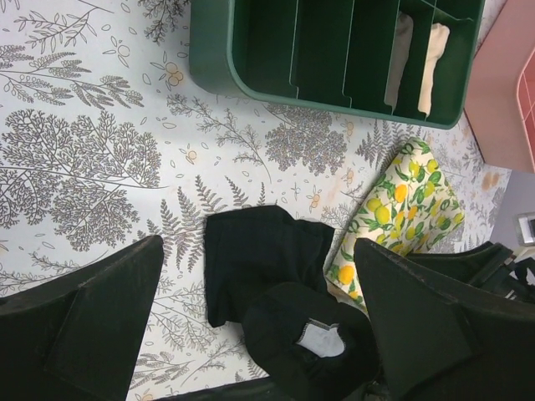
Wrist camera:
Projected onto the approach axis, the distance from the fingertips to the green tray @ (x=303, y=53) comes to 22.9 centimetres.
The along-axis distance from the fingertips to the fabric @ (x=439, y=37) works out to 28.2 centimetres.
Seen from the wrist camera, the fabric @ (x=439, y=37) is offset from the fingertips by 19.3 centimetres to the right.
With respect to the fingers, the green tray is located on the right.
